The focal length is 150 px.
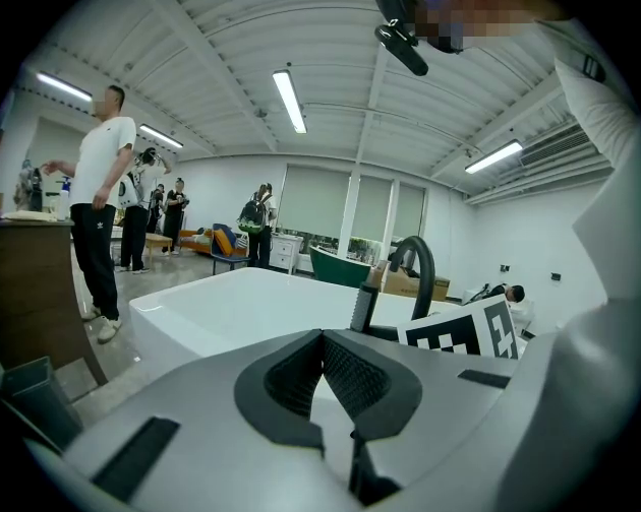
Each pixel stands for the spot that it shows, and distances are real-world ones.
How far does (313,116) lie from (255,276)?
2743 mm

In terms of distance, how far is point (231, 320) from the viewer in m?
0.36

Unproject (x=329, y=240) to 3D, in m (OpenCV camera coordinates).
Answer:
(0.198, -0.362, 3.486)

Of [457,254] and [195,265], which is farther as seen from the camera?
[457,254]

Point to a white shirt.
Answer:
(93, 170)

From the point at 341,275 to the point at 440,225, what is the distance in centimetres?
264.6

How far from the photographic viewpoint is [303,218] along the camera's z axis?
3457 mm

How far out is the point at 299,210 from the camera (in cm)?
343.8

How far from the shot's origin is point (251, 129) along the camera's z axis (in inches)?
96.92

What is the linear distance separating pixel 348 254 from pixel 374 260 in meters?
0.64

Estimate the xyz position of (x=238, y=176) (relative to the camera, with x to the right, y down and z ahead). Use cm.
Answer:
(-206.6, -202.5, 335.6)

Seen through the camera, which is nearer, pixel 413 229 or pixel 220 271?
pixel 220 271

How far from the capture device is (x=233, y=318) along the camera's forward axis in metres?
0.38

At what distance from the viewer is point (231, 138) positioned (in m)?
2.77

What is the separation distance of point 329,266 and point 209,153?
14.011ft

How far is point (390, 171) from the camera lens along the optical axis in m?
3.09

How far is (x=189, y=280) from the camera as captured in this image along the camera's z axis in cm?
167.3

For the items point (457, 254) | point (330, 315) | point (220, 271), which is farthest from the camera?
point (457, 254)
